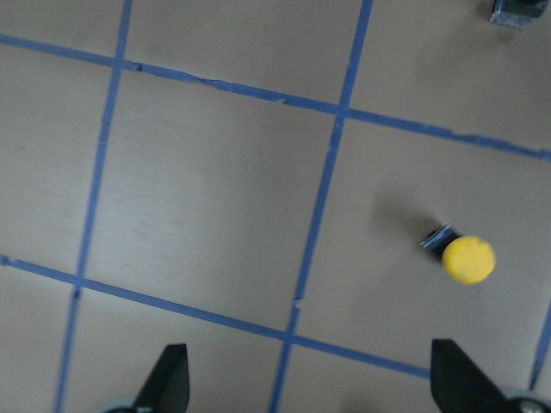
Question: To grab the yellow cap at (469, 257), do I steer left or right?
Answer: Easy: right.

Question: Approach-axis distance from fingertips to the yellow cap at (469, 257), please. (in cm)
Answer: Close to 15.9 centimetres.

